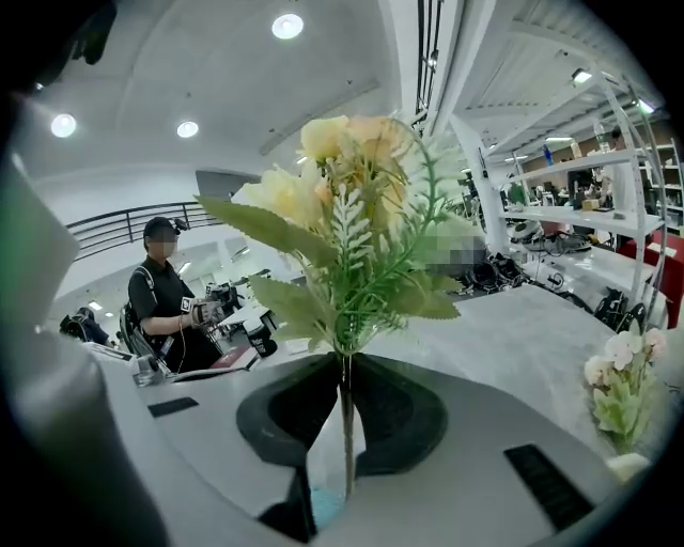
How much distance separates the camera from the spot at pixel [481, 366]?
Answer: around 242 millimetres
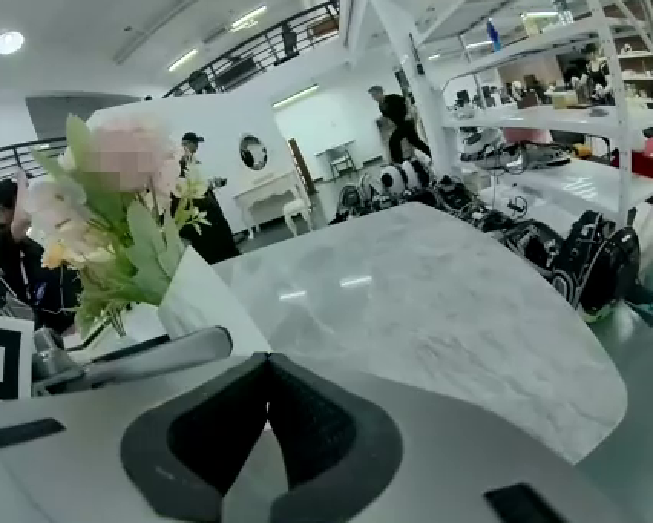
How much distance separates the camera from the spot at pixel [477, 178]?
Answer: around 2383 millimetres
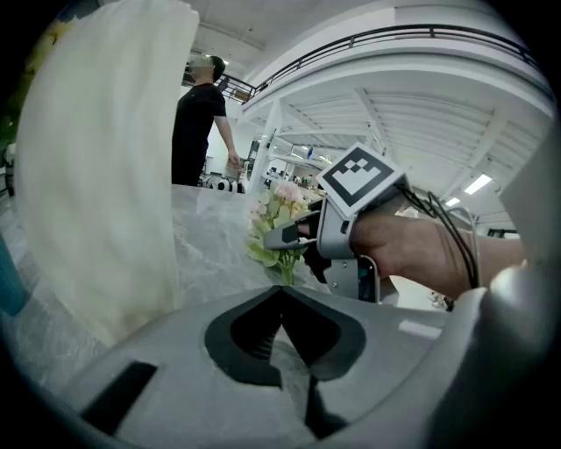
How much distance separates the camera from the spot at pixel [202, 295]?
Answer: around 128 millimetres
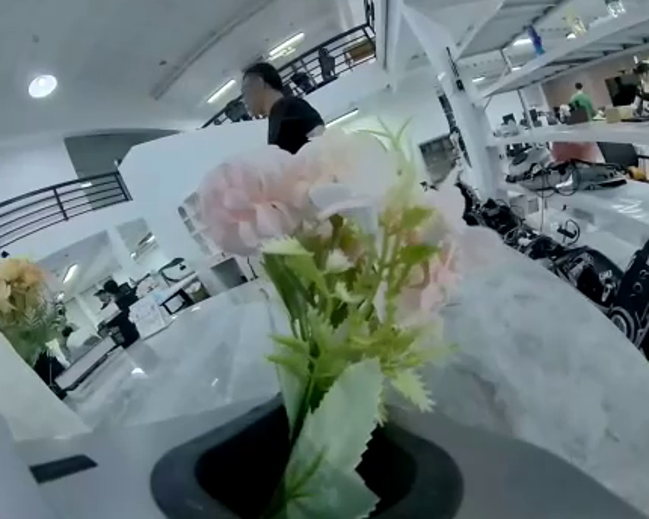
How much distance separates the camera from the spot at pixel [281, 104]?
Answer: around 970 millimetres
